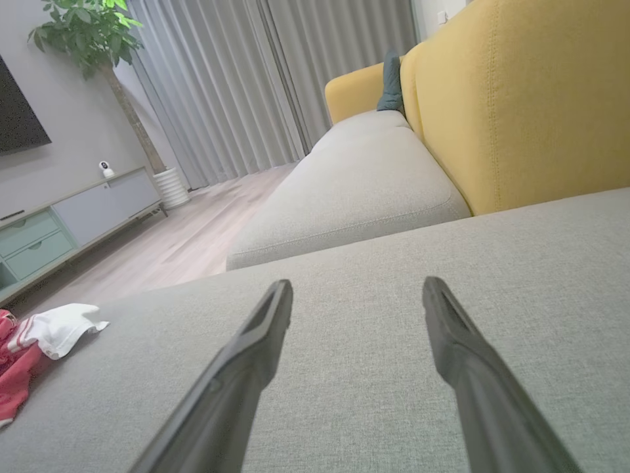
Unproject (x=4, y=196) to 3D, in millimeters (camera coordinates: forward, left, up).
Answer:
(2385, 2108, 271)

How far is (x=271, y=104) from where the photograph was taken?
3.807 metres

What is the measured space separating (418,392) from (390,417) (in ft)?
0.089

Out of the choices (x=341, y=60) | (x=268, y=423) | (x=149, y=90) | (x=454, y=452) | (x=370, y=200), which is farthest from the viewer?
(x=149, y=90)

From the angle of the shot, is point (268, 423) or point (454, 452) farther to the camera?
point (268, 423)

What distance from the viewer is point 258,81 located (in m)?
3.732

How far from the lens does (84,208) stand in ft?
8.231

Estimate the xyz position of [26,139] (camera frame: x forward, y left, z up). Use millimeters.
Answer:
(2529, 2060, 690)

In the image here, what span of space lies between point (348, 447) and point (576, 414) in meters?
0.143

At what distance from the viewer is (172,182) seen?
3546 mm

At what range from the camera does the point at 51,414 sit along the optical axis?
35.1cm

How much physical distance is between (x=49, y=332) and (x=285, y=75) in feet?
12.186

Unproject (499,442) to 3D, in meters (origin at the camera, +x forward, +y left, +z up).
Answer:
(0.054, -0.035, -0.039)

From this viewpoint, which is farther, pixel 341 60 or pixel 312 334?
pixel 341 60

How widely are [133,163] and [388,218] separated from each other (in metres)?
3.602

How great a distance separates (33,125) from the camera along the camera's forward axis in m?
2.597

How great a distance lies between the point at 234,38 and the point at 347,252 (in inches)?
152.28

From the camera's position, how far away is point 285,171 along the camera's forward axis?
3601mm

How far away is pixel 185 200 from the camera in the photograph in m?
3.638

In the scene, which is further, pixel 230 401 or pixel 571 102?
pixel 571 102

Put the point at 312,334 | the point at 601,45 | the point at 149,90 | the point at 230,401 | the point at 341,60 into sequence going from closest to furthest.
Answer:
the point at 230,401 → the point at 312,334 → the point at 601,45 → the point at 341,60 → the point at 149,90

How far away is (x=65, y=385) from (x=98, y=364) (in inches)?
1.50

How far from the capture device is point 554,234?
329 mm
